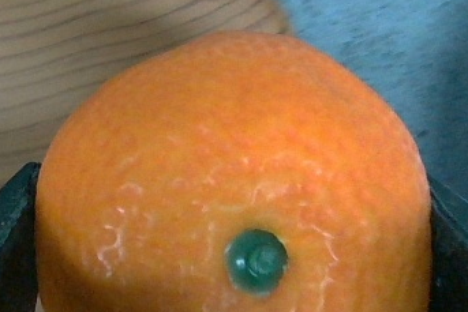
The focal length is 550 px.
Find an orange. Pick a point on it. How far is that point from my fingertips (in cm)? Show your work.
Where the fingertips would meet: at (223, 187), depth ~ 10.2 cm
Orange: at (234, 135), depth ~ 7.6 cm
Ahead = object depth - fingertip depth = 7.6 - 10.2 = -2.6 cm
Right of the fingertips ~ -0.1 cm
Down from the fingertips ~ -1.2 cm
Distance = sqrt(ahead**2 + right**2 + down**2) = sqrt((-2.6)**2 + (-0.1)**2 + (-1.2)**2) = 2.9 cm
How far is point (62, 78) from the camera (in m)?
0.17
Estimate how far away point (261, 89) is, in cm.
8.1
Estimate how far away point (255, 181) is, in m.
0.07
